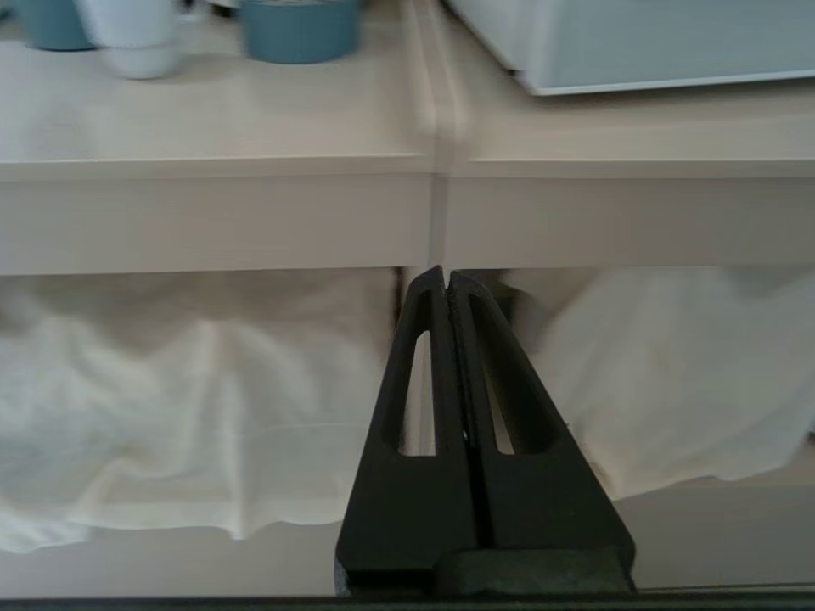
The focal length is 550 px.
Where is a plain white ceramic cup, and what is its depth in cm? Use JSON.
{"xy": [132, 26], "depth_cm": 44.8}
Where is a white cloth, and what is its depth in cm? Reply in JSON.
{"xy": [136, 400], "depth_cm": 68.4}
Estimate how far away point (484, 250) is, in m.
0.446
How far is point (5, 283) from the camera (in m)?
0.700
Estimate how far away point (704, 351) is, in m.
0.674
